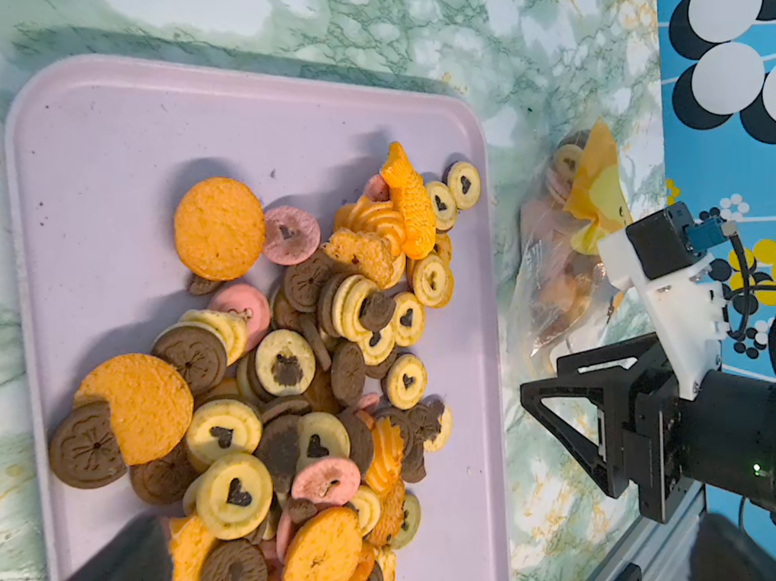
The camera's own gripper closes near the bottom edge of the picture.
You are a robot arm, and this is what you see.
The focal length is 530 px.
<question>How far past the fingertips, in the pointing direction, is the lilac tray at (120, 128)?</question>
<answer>0.157m</answer>
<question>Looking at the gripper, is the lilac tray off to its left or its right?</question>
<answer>left</answer>
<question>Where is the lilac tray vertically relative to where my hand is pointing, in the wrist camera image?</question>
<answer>up: 0.027m</answer>
